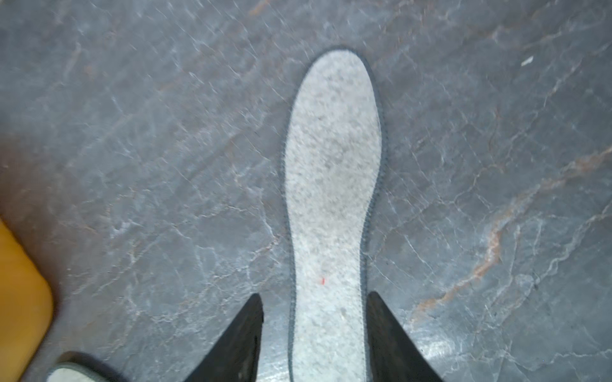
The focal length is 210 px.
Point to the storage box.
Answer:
[20, 298]

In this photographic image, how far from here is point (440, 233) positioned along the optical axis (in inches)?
5.89

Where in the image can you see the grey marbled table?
(149, 149)

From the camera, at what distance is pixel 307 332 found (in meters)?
0.159

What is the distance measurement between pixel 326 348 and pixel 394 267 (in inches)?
2.87

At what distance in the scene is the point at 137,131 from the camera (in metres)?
0.208

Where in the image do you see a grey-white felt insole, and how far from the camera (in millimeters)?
[331, 185], 165 millimeters

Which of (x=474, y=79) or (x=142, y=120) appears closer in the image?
(x=474, y=79)

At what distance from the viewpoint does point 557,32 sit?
0.149 m

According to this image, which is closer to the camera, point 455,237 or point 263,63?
point 455,237

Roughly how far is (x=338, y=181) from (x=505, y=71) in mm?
137

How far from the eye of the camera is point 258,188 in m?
0.179

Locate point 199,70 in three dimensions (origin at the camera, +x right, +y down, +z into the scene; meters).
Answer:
(-0.104, -0.100, 0.200)

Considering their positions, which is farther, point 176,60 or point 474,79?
point 176,60

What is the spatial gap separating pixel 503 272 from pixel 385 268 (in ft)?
0.243

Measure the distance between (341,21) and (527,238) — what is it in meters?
0.201

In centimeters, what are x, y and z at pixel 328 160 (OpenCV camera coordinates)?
(1.4, -1.8, 16.6)

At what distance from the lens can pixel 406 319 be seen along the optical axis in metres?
0.149

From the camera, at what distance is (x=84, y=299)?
20.6cm

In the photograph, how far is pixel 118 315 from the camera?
0.197 metres
